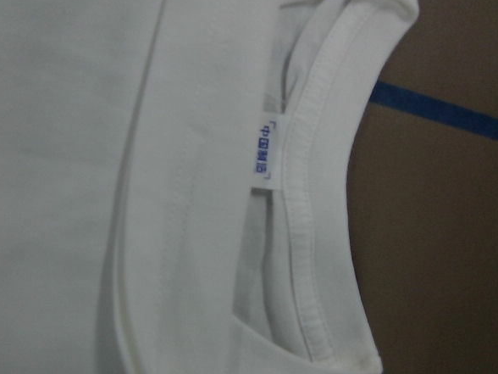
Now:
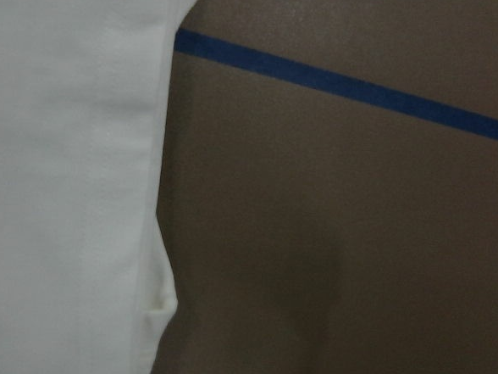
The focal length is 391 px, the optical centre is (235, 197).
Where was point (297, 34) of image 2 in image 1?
[480, 85]
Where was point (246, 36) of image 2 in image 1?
[436, 87]
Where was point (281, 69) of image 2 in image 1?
[467, 119]
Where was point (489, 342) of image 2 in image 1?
out of view
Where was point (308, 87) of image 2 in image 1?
[490, 138]
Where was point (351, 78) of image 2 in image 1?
out of view
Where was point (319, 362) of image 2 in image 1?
out of view
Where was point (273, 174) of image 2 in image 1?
[460, 225]
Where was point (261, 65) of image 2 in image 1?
[449, 116]
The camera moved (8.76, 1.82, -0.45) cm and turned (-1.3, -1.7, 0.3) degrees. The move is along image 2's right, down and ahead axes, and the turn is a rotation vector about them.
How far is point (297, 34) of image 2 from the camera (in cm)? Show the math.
In image 1: (480, 85)
Lens distortion: small
Corrected for the turn = (480, 85) rotated by (1.3, 1.7, -0.3) degrees = (498, 72)
Parallax in x = 498 − 297 = 201 px
Pixels from centre = 498 − 235 = 263 px
Depth = (focal length × move right − pixels from centre × move ahead) ÷ parallax = (391 × 8.76 − 263 × (-0.45)) ÷ 201 = (3425.16 − (-118.35)) ÷ 201 = 3543.51 ÷ 201 = 17.6 cm
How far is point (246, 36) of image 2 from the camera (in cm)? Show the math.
In image 1: (436, 87)
Lens distortion: small
Corrected for the turn = (436, 87) rotated by (1.3, 1.7, -0.3) degrees = (452, 74)
Parallax in x = 452 − 246 = 206 px
Pixels from centre = 452 − 235 = 217 px
Depth = (focal length × move right − pixels from centre × move ahead) ÷ parallax = (391 × 8.76 − 217 × (-0.45)) ÷ 206 = (3425.16 − (-97.65)) ÷ 206 = 3522.81 ÷ 206 = 17.1 cm
